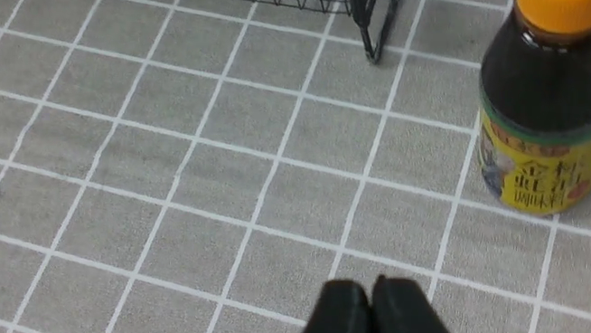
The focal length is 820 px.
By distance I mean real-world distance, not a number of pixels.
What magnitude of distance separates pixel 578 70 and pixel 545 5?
37 mm

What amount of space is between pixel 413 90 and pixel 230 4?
126 millimetres

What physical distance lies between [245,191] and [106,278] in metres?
0.08

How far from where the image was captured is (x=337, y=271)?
0.41 meters

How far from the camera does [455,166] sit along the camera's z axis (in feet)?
1.38

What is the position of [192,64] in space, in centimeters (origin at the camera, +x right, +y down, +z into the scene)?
(-6.0, -5.9, 47.5)

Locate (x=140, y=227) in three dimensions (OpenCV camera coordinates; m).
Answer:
(-0.081, 0.032, 0.435)

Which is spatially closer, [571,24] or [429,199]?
[571,24]

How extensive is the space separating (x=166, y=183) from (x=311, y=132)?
8.2cm

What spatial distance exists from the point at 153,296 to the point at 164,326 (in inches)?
0.66

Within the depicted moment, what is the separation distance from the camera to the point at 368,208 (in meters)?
0.42

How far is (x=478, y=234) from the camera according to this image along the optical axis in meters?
0.40

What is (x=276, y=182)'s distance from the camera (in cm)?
43.4

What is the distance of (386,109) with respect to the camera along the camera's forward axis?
44.3 cm

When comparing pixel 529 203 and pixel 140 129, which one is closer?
pixel 529 203

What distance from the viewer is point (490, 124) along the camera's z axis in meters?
0.34

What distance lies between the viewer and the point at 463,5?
0.47 metres

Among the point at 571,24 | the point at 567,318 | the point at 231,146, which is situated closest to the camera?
the point at 571,24

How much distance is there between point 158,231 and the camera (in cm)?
43.3

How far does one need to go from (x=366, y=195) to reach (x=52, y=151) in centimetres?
17.9

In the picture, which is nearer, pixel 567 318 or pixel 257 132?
pixel 567 318

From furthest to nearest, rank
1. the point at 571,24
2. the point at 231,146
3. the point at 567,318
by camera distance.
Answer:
the point at 231,146 → the point at 567,318 → the point at 571,24

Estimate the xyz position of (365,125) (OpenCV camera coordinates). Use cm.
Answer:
(3.8, -2.2, 44.0)
